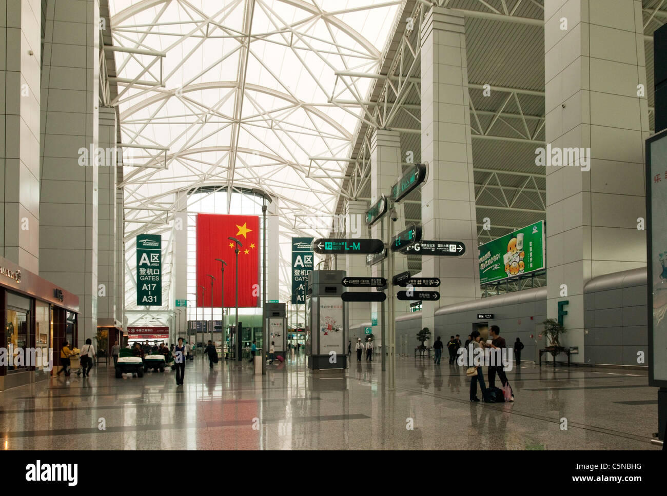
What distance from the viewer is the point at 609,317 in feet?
64.5

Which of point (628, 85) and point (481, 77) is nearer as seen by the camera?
point (628, 85)

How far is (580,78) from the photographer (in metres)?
21.1

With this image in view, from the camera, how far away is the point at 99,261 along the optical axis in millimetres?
42875

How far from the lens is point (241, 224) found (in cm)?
6116

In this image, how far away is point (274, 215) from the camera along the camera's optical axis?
69625 mm

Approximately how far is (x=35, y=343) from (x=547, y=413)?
16448 millimetres

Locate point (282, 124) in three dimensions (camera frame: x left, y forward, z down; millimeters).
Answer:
(4683, 54031, -11410)

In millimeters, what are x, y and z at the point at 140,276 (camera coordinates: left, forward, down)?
(14473, 43688, 2114)

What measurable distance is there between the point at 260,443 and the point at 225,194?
70.9 meters

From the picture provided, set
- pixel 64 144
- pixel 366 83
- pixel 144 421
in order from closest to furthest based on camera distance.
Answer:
pixel 144 421
pixel 64 144
pixel 366 83

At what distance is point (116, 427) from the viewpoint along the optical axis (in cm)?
868

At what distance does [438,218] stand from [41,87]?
813 inches

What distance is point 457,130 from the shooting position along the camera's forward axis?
1257 inches

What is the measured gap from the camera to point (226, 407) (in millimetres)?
11359

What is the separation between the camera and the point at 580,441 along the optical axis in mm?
6676

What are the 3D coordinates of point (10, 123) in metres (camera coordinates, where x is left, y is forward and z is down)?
(9.47, 17.09, -3.64)

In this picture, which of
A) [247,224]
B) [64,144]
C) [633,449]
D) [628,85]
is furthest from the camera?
[247,224]

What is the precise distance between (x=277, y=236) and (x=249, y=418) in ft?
205

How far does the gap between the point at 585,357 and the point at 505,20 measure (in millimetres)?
19221

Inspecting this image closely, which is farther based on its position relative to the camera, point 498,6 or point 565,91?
point 498,6

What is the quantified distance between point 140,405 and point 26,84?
11.4 m
